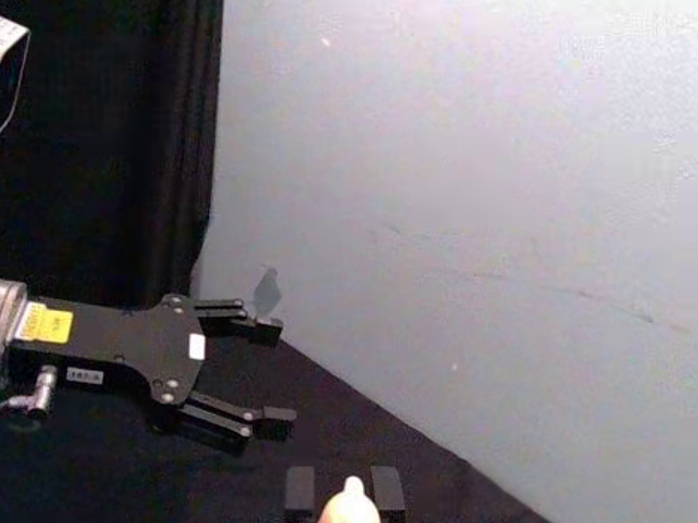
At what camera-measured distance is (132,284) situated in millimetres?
950

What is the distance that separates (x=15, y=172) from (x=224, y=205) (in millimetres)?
300

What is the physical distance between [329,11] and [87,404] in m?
0.510

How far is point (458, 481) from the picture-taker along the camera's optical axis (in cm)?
48.6

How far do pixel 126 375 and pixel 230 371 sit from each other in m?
0.347

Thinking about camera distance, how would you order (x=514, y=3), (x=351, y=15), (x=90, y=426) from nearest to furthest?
(x=90, y=426)
(x=514, y=3)
(x=351, y=15)

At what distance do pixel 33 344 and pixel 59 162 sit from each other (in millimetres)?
661

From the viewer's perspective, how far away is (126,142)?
35.74 inches

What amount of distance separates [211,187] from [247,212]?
12.2 centimetres

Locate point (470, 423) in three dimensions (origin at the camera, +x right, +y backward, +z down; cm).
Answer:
(10.9, -53.1, 14.7)

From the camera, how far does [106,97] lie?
34.48 inches

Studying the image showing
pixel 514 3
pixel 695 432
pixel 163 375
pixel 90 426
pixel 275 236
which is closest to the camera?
pixel 163 375

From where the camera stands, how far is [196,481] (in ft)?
1.373

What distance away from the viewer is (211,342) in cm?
71.1

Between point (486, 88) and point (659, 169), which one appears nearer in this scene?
point (659, 169)

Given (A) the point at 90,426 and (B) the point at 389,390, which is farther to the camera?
(B) the point at 389,390

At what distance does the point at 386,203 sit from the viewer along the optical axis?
2.056ft

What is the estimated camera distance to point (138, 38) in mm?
885

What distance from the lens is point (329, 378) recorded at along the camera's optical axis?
2.173 ft

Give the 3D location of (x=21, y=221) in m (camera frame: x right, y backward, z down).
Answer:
(-0.480, -0.838, -0.058)

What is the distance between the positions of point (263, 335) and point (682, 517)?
304 millimetres

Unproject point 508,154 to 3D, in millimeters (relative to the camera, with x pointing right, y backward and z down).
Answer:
(134, -510, -89)

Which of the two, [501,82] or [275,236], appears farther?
[275,236]
